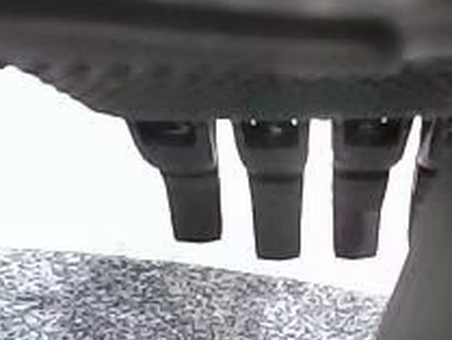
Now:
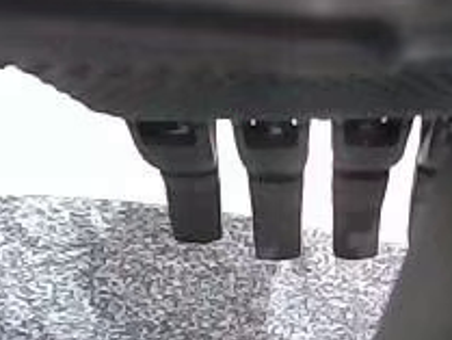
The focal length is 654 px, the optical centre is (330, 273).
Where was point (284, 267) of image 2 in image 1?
[246, 316]
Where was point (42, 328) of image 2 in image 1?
out of view
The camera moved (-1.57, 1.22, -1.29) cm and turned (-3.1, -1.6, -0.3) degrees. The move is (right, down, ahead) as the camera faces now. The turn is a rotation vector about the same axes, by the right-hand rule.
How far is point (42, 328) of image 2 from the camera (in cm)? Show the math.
In image 1: out of view, so can't triangulate
Depth ≈ 45.9 cm
